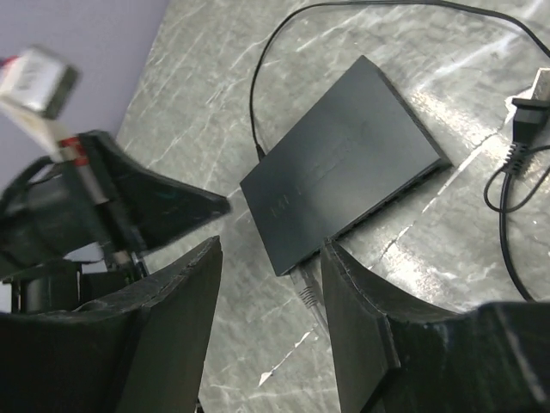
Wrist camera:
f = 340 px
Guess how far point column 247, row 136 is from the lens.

About 364 mm from the camera.

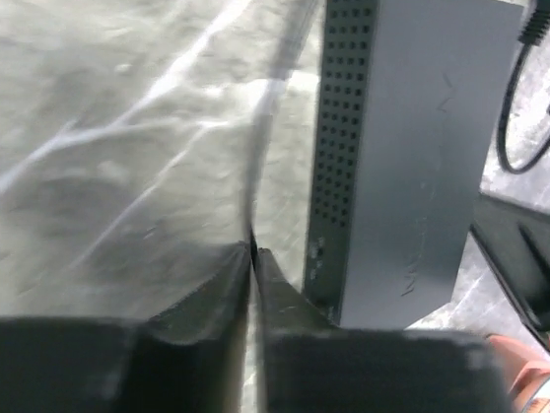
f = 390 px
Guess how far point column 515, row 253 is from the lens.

About 217 mm from the camera.

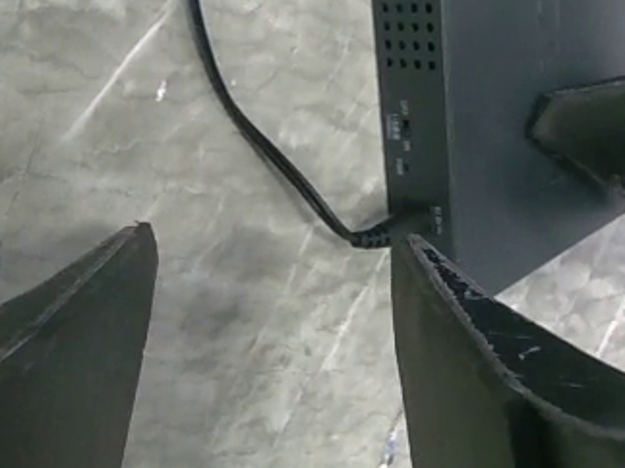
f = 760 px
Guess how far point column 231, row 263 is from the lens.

About 192 mm from the camera.

